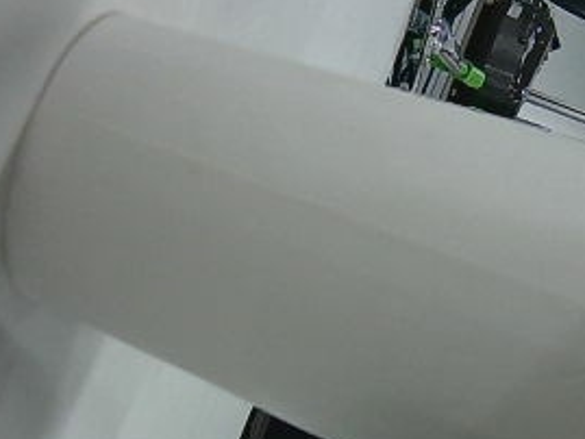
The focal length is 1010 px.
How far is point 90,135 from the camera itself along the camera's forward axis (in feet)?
0.531

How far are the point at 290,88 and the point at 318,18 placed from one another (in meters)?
0.179

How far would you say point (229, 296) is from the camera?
0.513 ft

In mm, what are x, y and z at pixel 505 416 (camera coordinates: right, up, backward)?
(31, -28, -142)

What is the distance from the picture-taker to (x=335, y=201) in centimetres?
15.1

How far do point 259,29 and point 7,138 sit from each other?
0.414ft

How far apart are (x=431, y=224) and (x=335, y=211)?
0.047 feet

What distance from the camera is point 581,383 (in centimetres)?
13.8

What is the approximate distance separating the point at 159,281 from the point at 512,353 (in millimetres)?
56

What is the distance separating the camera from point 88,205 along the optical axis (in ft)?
0.531

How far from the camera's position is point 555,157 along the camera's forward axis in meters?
0.155

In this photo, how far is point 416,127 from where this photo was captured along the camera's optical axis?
0.159 metres

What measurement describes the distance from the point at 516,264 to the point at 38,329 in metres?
0.094

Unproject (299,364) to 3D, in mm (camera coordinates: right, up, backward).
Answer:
(1, -22, -156)

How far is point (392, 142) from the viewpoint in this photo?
0.511 ft

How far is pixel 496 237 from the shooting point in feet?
0.473

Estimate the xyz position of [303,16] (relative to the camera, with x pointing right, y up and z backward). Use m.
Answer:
(0.004, 0.061, -0.316)

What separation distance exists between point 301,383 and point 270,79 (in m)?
0.049
